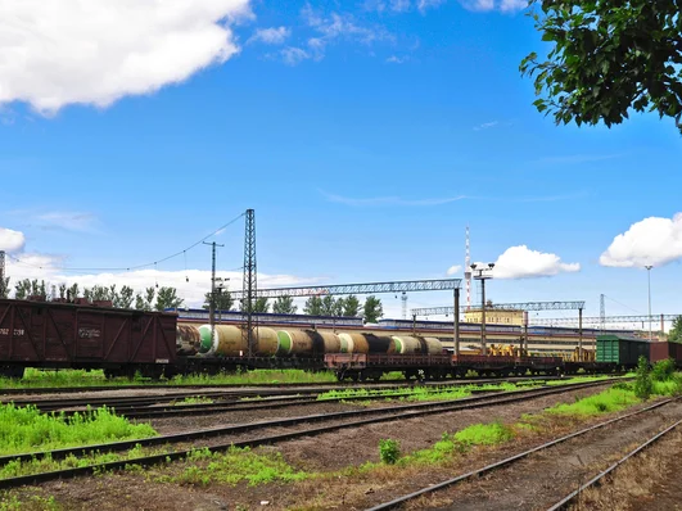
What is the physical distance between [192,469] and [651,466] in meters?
8.05

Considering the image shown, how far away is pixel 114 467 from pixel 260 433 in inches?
176

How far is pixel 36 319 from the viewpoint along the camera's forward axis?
25.7 m

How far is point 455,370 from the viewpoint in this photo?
4005 cm

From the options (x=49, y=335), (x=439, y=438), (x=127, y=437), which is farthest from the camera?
(x=49, y=335)

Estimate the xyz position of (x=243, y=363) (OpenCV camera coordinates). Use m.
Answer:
(-5.87, 6.53, 38.42)

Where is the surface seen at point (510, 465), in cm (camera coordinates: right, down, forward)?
(299, 371, 1142)

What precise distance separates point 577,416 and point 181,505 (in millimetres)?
15605

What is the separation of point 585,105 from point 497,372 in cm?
4350

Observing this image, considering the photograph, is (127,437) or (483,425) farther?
(483,425)

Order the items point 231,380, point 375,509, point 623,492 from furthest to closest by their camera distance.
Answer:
point 231,380 → point 623,492 → point 375,509

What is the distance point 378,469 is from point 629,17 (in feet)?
25.5

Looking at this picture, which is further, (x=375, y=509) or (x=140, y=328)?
(x=140, y=328)

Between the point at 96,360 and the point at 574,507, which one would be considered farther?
the point at 96,360

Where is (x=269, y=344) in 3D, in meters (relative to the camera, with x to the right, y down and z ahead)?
(-5.09, 6.31, 45.19)

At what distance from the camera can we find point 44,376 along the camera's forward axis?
28.8 meters

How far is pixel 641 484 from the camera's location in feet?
33.6

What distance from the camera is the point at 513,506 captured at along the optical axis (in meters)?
8.65

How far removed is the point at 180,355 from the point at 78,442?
94.0 feet

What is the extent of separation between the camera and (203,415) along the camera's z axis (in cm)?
1599

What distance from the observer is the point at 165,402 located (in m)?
18.9

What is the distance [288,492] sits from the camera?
29.8ft

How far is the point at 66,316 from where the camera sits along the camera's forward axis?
2674 cm
